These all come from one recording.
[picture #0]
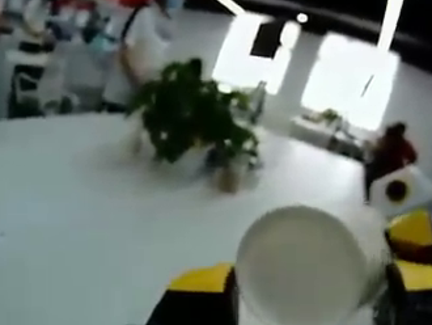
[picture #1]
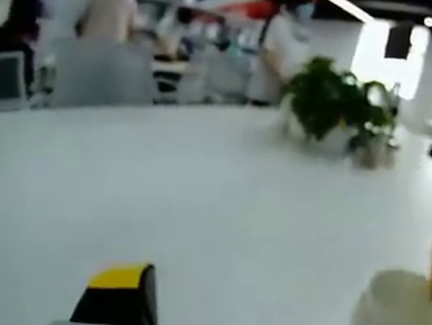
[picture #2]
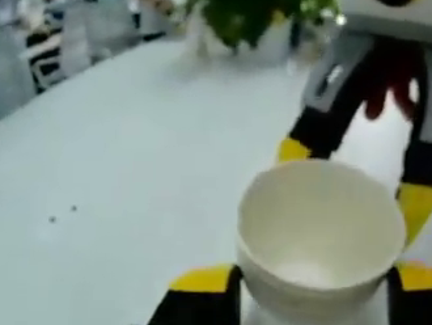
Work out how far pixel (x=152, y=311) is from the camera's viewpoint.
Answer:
200 millimeters
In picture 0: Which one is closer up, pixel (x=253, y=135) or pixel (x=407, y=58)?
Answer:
pixel (x=253, y=135)
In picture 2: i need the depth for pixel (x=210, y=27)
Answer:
631 millimeters
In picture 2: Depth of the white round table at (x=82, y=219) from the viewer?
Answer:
294 millimeters
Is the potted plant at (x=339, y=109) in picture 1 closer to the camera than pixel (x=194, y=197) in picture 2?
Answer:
no
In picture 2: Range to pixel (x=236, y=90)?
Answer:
525 millimeters
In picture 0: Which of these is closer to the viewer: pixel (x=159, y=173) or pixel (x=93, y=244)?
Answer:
pixel (x=93, y=244)
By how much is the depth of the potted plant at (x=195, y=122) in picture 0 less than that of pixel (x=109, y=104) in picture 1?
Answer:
324 millimeters
